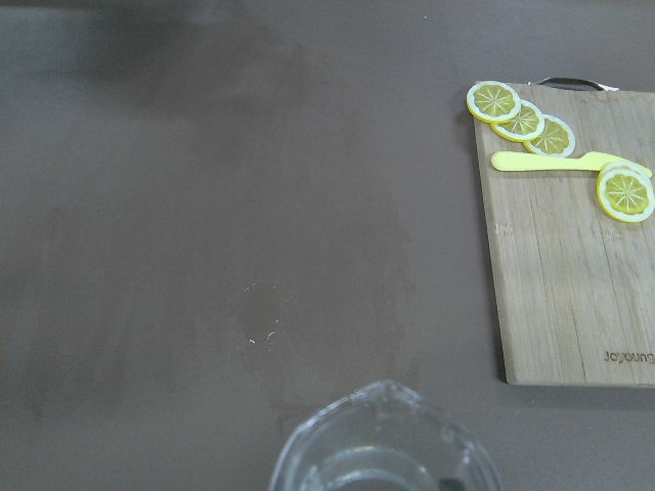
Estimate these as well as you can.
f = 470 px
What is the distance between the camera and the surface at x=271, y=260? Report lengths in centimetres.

approximately 44.6 cm

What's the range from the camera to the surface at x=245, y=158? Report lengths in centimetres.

approximately 48.8 cm

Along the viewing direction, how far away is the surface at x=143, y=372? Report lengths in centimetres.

approximately 39.8 cm

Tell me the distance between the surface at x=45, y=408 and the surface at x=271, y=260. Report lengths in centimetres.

approximately 22.1 cm

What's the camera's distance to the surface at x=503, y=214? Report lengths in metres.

approximately 0.465 m

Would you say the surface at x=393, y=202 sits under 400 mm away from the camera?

nope

